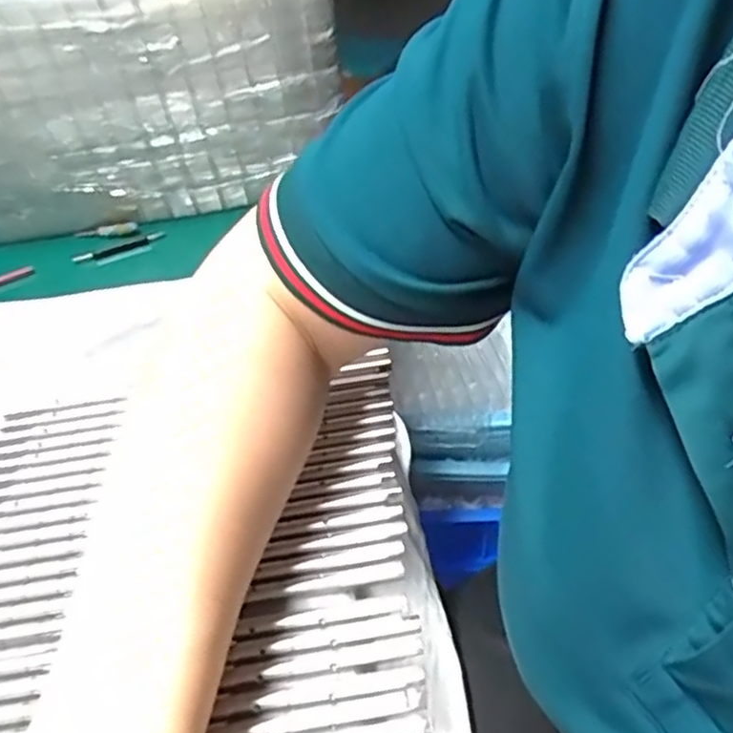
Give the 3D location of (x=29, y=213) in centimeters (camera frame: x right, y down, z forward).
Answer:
(-23.6, -10.6, 52.3)

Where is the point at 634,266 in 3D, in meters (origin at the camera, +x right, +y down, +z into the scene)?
(0.069, -0.025, 0.183)

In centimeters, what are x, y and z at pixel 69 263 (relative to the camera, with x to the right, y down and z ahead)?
(-20.6, -7.0, 51.5)

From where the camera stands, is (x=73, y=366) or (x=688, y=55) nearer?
(x=688, y=55)

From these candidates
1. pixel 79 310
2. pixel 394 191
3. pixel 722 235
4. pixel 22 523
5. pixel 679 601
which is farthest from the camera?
pixel 79 310

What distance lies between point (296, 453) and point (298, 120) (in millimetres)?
306

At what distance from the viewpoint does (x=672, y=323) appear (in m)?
0.179

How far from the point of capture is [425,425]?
28.57 inches

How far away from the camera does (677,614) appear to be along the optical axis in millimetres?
203

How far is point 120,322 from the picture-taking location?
0.439 meters

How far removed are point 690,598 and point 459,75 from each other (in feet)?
0.570

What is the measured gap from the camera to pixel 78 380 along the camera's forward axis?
40.6cm

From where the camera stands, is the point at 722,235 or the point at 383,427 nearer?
the point at 722,235

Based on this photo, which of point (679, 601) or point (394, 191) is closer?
point (679, 601)

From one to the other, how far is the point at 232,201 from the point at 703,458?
17.45 inches

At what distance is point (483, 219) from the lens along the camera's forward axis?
247 mm

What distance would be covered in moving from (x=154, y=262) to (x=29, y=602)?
292 mm

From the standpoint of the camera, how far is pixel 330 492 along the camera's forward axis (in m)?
0.334

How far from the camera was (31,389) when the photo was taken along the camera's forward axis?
403mm

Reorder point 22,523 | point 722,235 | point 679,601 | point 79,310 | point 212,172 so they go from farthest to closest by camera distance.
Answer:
point 212,172 > point 79,310 > point 22,523 > point 679,601 > point 722,235

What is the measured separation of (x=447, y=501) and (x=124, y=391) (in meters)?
0.547

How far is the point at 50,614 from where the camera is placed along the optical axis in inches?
11.97

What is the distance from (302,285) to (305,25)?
27.7 centimetres
